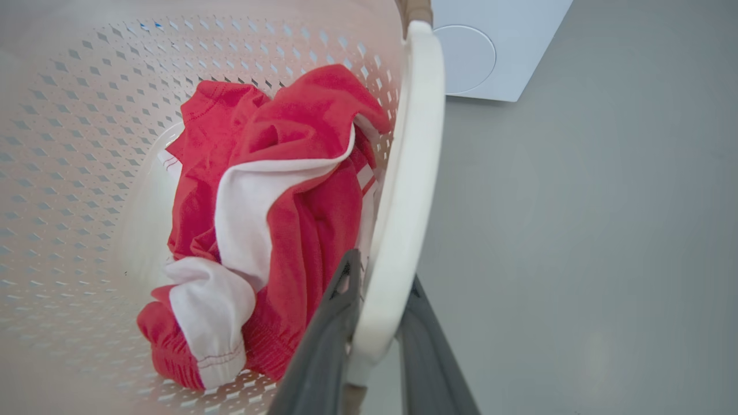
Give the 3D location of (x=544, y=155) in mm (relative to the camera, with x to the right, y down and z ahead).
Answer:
(157, -67, 253)

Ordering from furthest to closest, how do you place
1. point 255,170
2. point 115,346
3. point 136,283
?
point 136,283
point 115,346
point 255,170

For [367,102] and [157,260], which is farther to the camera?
[157,260]

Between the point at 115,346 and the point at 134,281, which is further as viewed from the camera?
the point at 134,281

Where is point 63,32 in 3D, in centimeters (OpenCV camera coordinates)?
(-20.5, -13.3, 17.8)

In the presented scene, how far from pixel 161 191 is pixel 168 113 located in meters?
0.069

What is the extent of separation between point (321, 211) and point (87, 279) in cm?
20.9

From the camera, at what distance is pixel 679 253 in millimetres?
216

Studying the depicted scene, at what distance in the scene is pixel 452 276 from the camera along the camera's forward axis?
23.3 cm

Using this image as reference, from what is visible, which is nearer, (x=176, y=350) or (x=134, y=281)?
(x=176, y=350)

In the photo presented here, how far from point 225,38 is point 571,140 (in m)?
0.292

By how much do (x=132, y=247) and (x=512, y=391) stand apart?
0.330m

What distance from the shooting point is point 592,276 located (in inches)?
8.72

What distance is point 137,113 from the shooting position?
0.235 m

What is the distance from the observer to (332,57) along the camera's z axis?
0.178 m

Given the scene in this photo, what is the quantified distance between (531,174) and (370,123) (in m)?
0.174

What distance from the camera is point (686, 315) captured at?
204mm

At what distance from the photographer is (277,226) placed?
0.121 metres

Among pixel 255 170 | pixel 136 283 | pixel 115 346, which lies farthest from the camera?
pixel 136 283

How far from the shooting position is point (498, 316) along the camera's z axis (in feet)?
0.734

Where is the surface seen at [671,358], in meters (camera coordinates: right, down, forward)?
(0.222, 0.094, 0.198)

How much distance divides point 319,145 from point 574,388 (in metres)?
0.243

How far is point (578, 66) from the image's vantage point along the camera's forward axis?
267mm
